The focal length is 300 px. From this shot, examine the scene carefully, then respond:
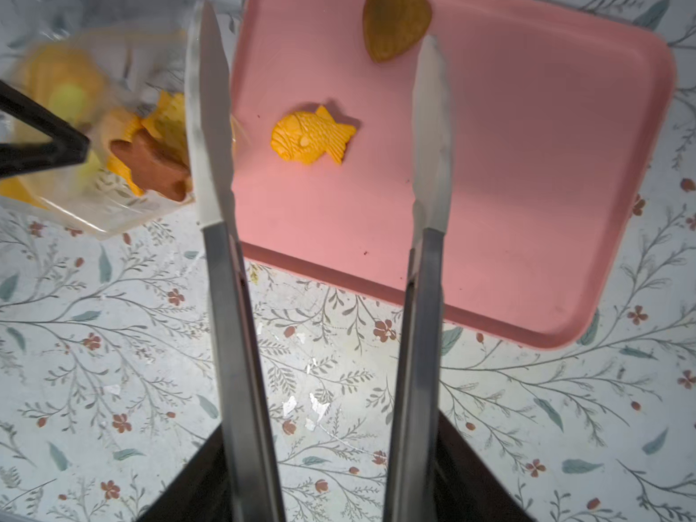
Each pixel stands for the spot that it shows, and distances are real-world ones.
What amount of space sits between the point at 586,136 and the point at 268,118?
0.788 ft

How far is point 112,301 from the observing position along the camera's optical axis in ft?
0.84

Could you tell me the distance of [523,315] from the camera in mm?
240

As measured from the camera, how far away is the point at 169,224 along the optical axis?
247 millimetres

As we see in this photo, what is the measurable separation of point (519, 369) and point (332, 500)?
191mm

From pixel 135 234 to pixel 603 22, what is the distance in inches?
15.12

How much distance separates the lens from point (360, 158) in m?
0.23

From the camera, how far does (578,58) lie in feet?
0.72

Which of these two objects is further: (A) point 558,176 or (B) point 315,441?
(B) point 315,441

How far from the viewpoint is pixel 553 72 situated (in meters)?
0.22

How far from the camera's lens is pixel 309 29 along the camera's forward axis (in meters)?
0.23

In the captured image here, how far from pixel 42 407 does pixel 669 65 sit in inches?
22.22

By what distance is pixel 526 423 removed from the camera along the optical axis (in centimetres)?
25.2

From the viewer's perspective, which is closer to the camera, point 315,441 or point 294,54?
point 294,54

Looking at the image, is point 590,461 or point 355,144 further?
point 590,461

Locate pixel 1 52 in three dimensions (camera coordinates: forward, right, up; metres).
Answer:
(0.237, -0.289, 0.162)

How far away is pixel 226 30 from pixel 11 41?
0.601 feet

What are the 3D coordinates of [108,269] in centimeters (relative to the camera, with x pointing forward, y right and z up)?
(25.2, -20.7, -0.7)

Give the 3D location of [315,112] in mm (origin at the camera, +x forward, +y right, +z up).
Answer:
(217, -24, 102)

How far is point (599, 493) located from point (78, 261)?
1.554 feet

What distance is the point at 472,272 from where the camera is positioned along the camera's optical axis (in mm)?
238
